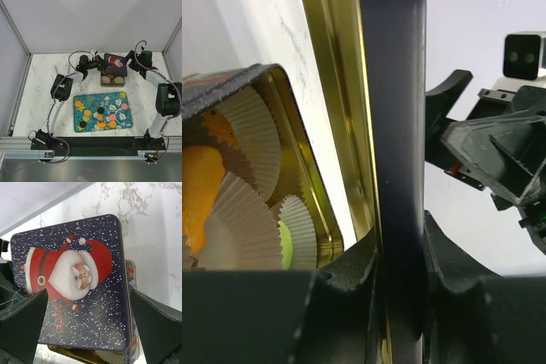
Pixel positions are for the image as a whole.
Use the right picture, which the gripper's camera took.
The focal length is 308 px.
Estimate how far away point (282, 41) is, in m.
0.335
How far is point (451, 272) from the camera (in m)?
0.075
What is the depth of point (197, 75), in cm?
19.4
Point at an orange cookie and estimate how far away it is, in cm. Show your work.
Location: (197, 176)
Edge pixels: (199, 145), (201, 250)
Size in pixels = √((201 − 199)² + (250 − 145)²) = 105 px
True size ≈ 5.6 cm
Distance = focal length × true size / size in pixels = 308 × 5.6 / 105 = 16.4 cm
